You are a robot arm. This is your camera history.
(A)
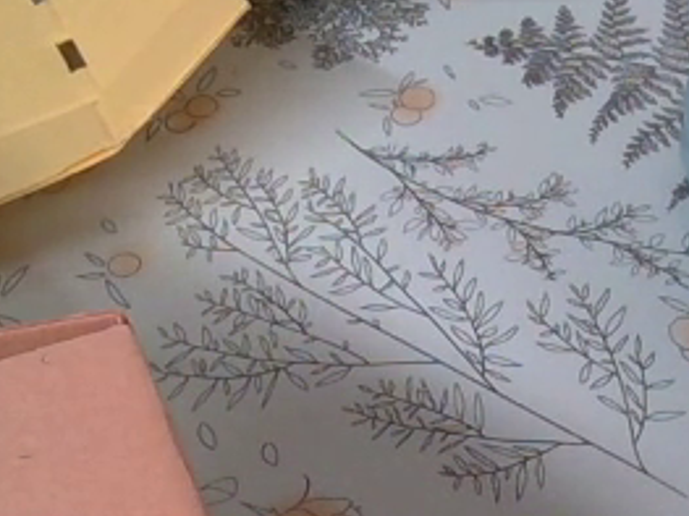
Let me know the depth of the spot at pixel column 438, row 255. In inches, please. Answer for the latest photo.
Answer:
10.2 in.
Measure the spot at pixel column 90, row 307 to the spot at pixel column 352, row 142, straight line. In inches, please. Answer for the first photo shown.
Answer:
3.3 in.
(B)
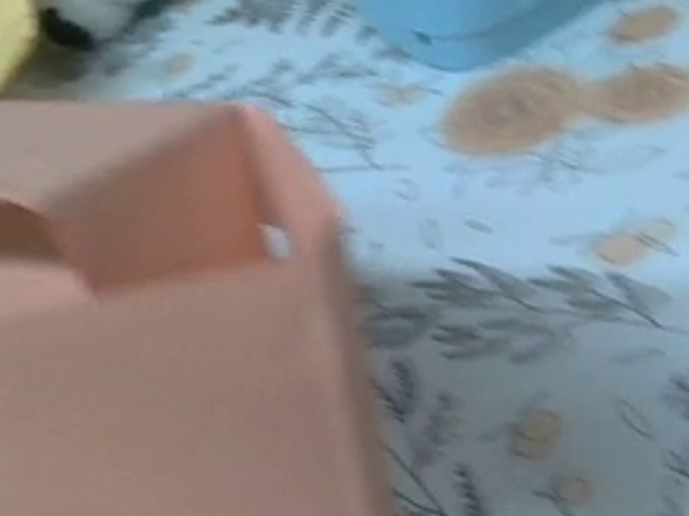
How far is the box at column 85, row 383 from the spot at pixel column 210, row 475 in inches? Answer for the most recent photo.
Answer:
0.6 in.
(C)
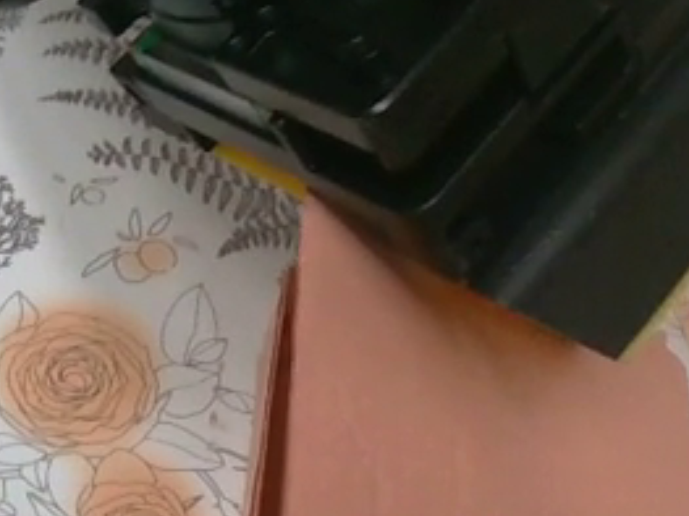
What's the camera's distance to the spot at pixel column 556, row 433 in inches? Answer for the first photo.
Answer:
8.8 in.
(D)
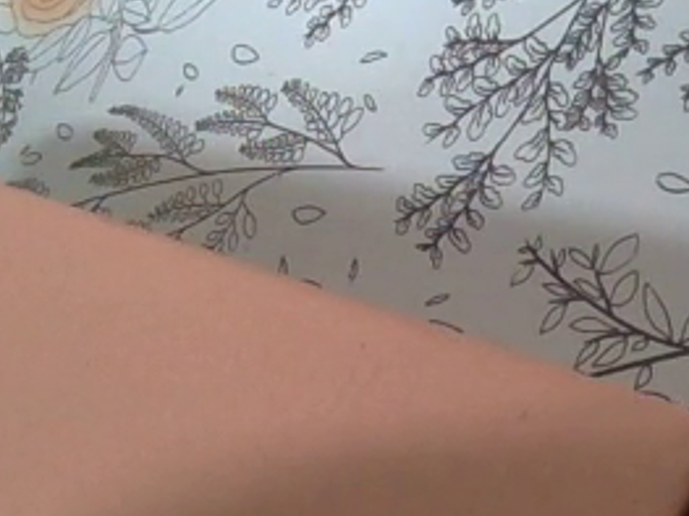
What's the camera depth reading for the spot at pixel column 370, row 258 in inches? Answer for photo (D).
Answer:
6.2 in.
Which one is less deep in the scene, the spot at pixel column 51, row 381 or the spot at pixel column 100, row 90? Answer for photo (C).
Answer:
The spot at pixel column 51, row 381.
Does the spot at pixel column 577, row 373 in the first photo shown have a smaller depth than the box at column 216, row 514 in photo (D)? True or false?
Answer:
False.
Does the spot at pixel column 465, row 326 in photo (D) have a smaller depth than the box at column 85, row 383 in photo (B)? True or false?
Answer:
False.
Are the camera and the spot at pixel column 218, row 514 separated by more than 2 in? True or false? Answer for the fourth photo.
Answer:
True.
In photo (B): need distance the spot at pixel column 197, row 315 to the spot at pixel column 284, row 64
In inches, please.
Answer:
12.2 in.
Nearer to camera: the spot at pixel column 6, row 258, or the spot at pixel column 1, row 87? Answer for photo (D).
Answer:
The spot at pixel column 6, row 258.
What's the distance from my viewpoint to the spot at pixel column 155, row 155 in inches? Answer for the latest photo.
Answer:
7.7 in.
